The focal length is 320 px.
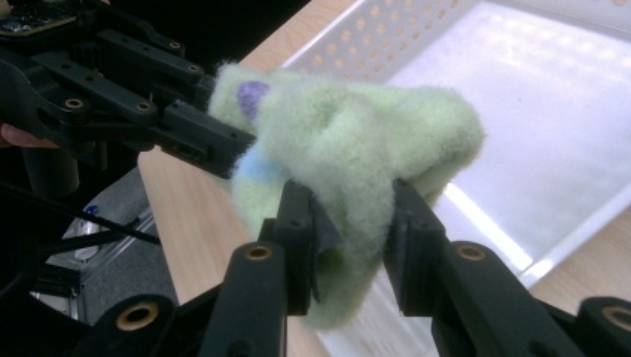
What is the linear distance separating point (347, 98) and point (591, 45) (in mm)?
259

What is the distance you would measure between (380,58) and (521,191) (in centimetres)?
16.0

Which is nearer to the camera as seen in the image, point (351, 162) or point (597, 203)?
point (351, 162)

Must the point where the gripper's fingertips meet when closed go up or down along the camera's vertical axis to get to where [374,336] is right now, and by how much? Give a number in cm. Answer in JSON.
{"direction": "down", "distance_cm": 9.6}

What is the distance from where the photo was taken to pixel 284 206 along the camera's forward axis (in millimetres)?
80

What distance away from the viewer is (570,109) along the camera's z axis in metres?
0.223

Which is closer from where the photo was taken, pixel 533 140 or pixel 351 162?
pixel 351 162

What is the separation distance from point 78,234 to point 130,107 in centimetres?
173.4

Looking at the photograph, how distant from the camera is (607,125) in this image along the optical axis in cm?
20.8

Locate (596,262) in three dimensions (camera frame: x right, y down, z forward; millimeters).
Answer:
(156, 47, 178)

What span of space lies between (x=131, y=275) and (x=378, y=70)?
53.00 inches

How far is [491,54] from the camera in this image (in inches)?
10.68

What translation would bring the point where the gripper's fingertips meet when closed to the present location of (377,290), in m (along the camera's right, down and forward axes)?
(0.034, 0.070, 0.108)

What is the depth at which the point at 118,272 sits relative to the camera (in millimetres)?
1316

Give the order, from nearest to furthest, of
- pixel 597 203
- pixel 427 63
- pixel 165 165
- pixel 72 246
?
pixel 597 203 < pixel 427 63 < pixel 165 165 < pixel 72 246

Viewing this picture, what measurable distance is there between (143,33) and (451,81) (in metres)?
0.233

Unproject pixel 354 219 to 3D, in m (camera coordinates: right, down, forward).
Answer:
(0.010, 0.010, 0.082)

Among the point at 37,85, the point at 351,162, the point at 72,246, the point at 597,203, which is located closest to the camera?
the point at 351,162

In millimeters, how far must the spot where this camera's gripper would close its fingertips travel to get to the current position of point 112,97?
100

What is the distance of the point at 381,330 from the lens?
208 millimetres

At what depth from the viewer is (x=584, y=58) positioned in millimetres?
236

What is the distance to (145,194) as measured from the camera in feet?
4.738

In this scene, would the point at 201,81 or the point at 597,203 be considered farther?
the point at 597,203

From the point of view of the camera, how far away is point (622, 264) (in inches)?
6.84

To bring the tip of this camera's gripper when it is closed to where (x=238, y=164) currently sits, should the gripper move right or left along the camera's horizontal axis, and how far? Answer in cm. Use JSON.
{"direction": "left", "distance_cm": 4.0}

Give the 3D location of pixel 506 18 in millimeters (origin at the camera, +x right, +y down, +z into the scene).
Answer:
(169, -140, 282)

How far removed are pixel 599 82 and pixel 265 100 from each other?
24.7 cm
